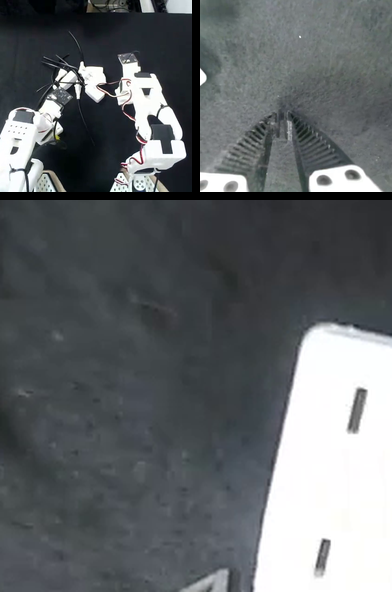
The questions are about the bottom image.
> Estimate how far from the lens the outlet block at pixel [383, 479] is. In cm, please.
About 12.4cm.
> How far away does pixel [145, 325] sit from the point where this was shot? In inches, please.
About 5.5in.
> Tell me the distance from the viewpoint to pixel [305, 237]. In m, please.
About 0.131m.
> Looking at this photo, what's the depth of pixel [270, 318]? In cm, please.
About 13.5cm.
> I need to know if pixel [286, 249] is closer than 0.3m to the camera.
Yes.
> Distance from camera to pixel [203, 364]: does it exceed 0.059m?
Yes.
